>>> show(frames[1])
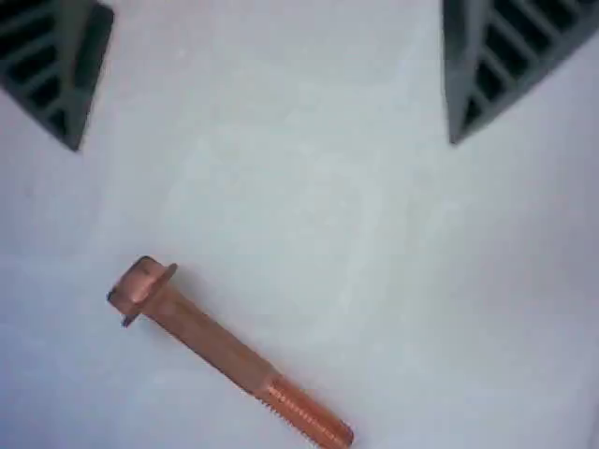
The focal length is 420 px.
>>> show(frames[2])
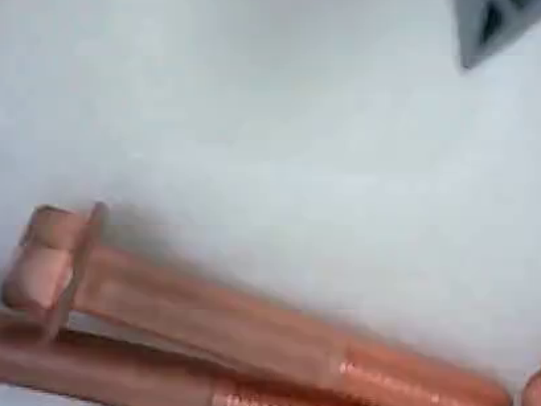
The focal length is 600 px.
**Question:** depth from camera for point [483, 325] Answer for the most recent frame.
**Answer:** Depth: 0.160 m.

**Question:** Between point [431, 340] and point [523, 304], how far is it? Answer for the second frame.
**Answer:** Close to 0.025 m.

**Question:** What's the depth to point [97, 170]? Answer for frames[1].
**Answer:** Looks like 0.246 m.

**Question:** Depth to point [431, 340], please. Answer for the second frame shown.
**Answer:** Its depth is about 0.159 m.

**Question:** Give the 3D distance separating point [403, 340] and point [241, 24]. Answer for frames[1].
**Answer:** They're about 0.208 m apart.

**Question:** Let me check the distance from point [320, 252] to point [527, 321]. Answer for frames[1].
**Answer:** About 0.126 m apart.

